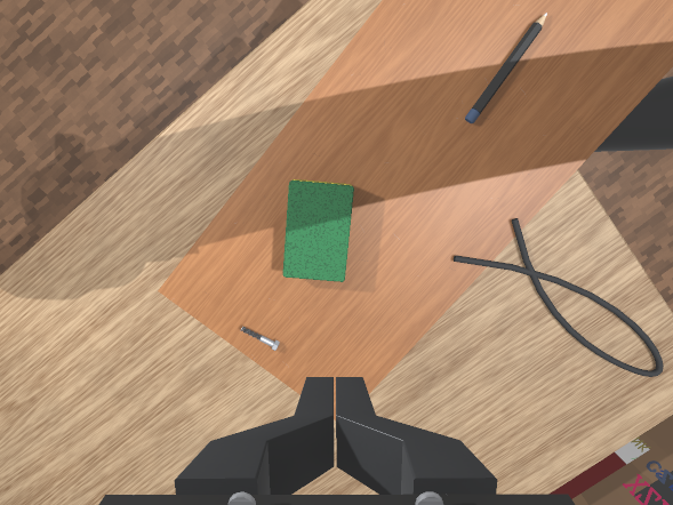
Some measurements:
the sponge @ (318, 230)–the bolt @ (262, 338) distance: 0.128m
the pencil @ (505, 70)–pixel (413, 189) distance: 0.127m
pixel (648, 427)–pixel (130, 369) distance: 0.549m
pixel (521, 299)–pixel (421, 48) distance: 0.256m
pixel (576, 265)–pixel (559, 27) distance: 0.217m
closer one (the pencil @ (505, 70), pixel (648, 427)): The pencil @ (505, 70)
